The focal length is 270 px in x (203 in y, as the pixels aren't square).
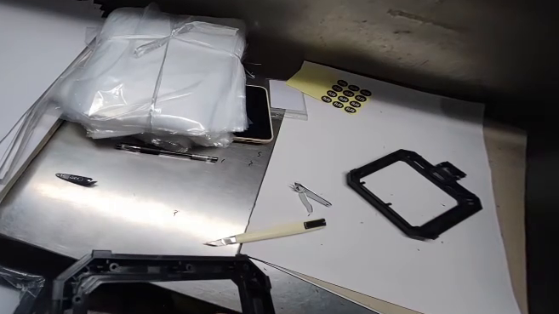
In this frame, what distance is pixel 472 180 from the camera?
588 millimetres

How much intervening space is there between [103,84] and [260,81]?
296 mm

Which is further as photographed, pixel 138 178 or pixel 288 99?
pixel 288 99

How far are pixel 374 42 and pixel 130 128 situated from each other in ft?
1.458

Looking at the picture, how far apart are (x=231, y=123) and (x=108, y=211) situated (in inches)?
8.65

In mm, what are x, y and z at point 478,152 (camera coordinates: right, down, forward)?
(278, -3, 647)

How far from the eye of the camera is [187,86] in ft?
1.178

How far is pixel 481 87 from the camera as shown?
0.703 meters

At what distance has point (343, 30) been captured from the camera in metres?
0.565

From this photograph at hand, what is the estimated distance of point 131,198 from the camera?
0.310 metres

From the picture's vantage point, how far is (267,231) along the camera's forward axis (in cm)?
37.7

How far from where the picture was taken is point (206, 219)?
13.64 inches

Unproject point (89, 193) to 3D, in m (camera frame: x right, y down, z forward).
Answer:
(-0.222, 0.058, 0.286)

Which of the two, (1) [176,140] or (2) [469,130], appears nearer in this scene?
(1) [176,140]

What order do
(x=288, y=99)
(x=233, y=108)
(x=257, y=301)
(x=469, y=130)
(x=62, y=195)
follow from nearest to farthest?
1. (x=257, y=301)
2. (x=62, y=195)
3. (x=233, y=108)
4. (x=288, y=99)
5. (x=469, y=130)

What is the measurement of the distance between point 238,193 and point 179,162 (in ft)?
0.328

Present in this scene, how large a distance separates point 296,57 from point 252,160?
11.60 inches

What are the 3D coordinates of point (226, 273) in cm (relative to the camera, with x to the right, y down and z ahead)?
(-2.8, 9.9, 17.6)

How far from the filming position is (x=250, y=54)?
54.3cm

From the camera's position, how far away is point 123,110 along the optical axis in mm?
310

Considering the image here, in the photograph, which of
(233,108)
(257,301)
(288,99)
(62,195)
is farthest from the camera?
(288,99)

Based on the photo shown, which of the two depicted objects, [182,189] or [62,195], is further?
[182,189]

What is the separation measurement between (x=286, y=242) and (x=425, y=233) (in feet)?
0.600
